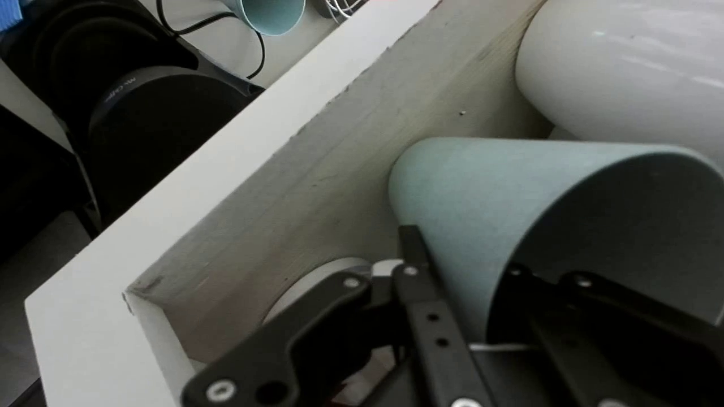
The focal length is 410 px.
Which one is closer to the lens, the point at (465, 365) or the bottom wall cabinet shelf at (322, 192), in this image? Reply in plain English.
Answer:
I'd say the point at (465, 365).
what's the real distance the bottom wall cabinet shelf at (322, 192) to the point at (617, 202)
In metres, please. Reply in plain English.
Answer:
approx 0.124 meters
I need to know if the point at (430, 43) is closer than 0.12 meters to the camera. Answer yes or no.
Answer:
no
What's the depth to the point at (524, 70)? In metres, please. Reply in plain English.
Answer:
I'd estimate 0.249 meters.
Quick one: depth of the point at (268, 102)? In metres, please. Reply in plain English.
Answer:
Maybe 0.187 meters.
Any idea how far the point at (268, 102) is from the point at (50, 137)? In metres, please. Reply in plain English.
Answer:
It's about 0.531 meters.
